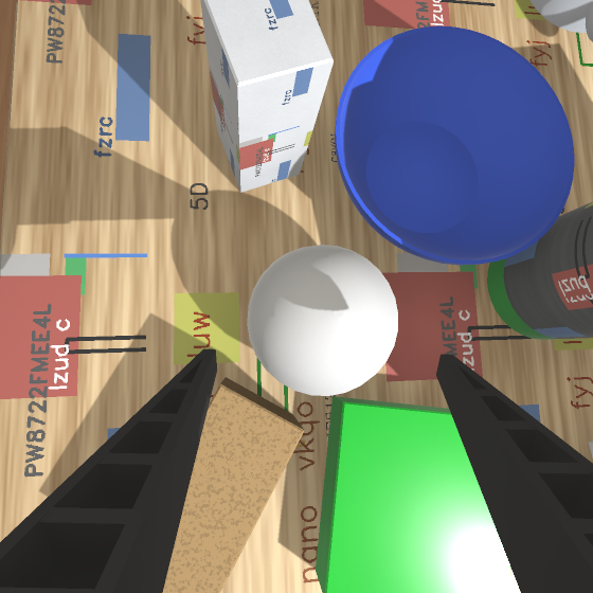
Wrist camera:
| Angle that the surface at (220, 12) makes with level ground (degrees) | 0° |
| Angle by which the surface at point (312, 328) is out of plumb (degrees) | 68° |
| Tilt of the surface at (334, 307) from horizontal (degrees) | 7° |
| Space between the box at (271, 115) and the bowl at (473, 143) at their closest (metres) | 0.011 m |
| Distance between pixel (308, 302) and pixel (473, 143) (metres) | 0.156 m |
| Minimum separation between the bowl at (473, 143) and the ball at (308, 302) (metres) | 0.014 m |
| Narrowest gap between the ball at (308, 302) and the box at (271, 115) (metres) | 0.047 m |
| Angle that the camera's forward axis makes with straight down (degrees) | 11° |
